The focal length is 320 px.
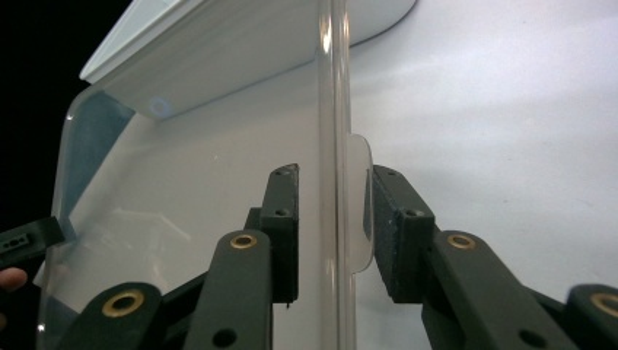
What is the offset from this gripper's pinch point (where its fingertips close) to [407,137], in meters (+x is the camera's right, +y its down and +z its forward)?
(0.034, -0.023, 0.025)

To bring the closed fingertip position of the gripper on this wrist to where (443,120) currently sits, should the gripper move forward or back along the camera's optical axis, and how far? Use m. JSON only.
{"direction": "forward", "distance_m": 0.019}

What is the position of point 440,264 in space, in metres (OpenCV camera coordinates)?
(0.027, 0.018, 0.065)

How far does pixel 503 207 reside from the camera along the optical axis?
4.00 inches

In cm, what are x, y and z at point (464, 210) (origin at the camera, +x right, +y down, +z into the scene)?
(5.4, 1.2, 10.8)

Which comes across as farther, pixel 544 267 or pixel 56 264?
pixel 56 264

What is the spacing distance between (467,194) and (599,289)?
5.7 centimetres

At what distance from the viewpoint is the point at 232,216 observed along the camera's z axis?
0.18 metres

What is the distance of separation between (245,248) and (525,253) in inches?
3.19

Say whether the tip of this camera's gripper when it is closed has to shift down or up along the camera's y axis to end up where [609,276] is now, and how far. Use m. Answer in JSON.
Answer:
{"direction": "down", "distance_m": 0.019}

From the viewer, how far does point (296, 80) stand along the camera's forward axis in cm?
20.5

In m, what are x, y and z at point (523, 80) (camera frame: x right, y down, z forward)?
(0.082, -0.036, 0.119)

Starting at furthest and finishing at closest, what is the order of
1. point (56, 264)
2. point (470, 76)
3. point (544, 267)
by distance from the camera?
1. point (56, 264)
2. point (470, 76)
3. point (544, 267)

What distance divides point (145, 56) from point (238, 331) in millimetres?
233

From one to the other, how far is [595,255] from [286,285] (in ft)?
0.27

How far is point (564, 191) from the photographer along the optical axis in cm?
9.4

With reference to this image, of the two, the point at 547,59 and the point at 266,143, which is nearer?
the point at 547,59

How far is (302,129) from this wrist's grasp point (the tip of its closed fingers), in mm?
80

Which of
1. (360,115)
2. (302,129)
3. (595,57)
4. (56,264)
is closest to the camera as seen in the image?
(595,57)

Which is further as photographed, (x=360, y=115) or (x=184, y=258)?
(x=184, y=258)

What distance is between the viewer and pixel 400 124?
0.471 ft

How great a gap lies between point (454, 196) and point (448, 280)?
0.196ft

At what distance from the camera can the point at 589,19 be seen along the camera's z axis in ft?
0.38

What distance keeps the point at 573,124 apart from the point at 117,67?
0.923 feet

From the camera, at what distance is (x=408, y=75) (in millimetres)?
156

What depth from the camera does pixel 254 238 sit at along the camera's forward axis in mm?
71

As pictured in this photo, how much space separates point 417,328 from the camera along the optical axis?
3.67 inches
